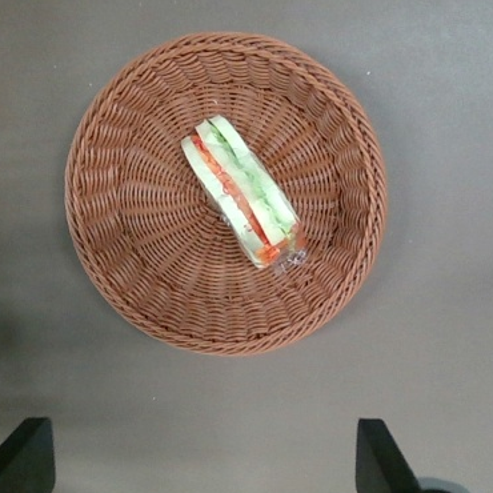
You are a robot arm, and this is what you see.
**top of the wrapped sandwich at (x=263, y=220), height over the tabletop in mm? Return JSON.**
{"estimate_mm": 121}

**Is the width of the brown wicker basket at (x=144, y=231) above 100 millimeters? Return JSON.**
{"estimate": true}

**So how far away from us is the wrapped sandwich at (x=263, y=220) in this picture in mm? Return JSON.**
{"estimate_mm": 411}

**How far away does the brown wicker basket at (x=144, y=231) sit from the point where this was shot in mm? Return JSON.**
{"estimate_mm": 527}

